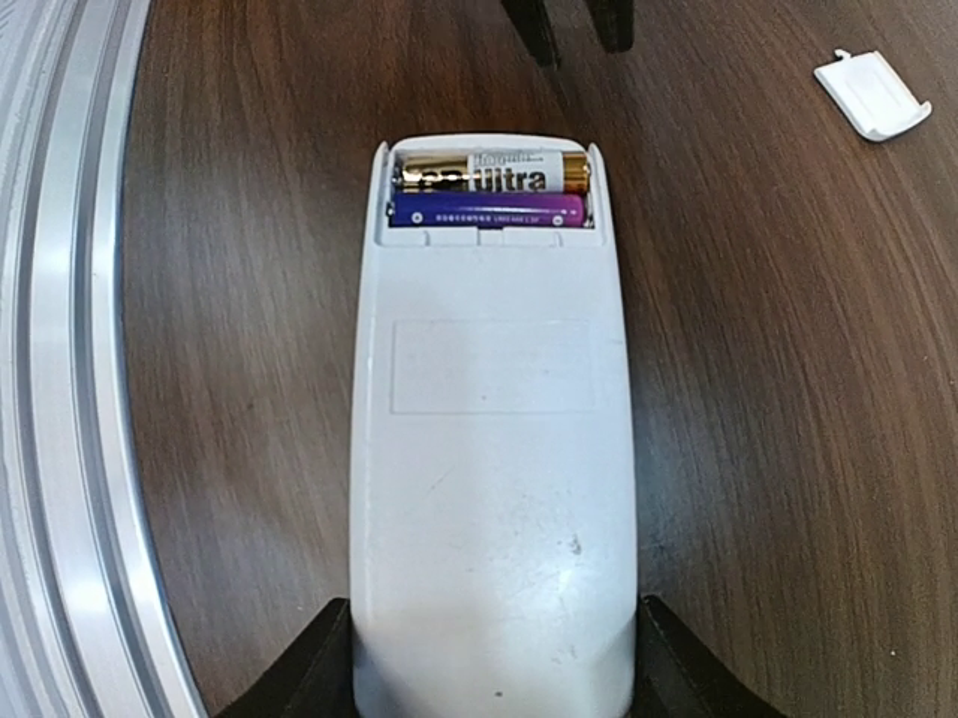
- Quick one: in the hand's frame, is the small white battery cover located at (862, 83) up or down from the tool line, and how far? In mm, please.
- The up/down move of the end effector in its own frame that lines it up with the small white battery cover located at (862, 83) is 127 mm up.
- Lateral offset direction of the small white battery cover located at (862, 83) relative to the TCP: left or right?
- Right for the small white battery cover located at (862, 83).
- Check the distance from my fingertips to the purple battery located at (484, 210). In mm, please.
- approx 85 mm
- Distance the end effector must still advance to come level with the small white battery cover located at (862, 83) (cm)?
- 10.2 cm along the approach axis.
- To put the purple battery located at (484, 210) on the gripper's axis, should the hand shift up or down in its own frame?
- In the gripper's frame, the vertical direction toward the purple battery located at (484, 210) is up.
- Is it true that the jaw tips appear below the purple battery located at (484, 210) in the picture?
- Yes.
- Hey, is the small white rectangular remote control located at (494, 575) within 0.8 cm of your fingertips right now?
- no
